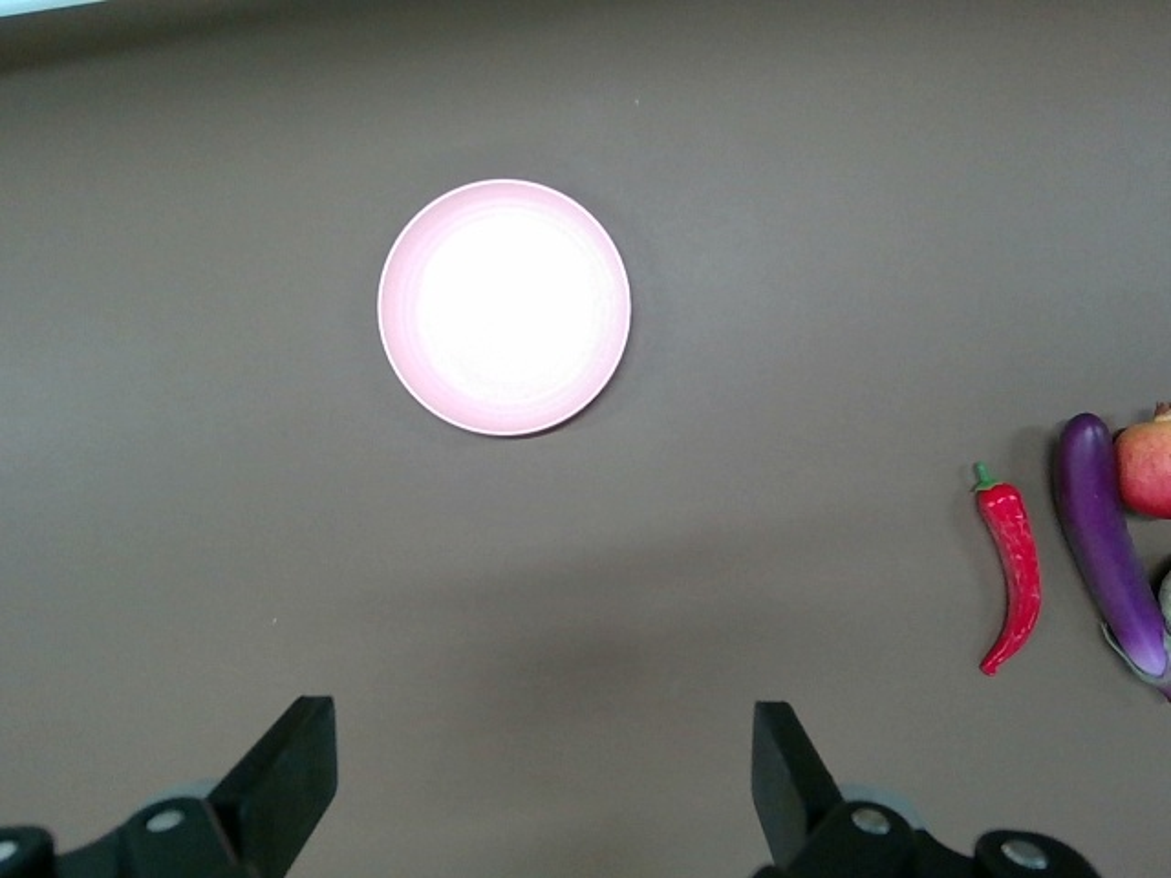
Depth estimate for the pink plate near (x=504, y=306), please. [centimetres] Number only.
56.5
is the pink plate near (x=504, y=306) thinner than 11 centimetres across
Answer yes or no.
no
